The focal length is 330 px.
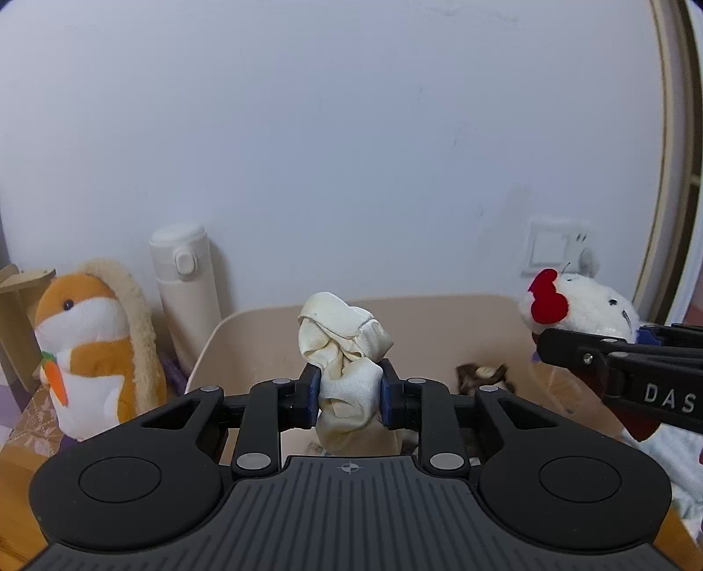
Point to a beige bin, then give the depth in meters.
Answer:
(439, 302), 0.308 meters

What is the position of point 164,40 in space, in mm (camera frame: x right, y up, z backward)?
(-207, 274, -239)

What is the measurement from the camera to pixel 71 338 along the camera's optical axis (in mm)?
200

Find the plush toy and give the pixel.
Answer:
(584, 302)

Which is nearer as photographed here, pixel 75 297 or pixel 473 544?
pixel 473 544

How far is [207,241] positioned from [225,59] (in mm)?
201

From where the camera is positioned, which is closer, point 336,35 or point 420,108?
point 336,35

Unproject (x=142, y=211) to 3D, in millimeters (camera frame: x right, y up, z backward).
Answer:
(-243, 89, -319)

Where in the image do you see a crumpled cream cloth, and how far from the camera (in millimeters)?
(338, 333), 136 millimeters

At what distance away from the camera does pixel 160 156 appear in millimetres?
298

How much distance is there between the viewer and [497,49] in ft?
0.987

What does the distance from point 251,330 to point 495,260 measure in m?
0.335

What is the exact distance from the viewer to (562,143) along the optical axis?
14.47 inches

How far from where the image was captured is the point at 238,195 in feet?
1.103

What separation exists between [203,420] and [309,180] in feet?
1.015

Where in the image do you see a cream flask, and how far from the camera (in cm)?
(187, 286), 29.9 cm

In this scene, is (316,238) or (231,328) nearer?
(231,328)

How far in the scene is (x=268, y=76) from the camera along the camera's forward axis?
0.939 ft

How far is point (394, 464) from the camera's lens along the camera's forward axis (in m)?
0.060

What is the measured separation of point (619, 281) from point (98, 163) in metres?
0.884

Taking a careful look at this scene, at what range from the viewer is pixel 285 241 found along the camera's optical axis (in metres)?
0.368
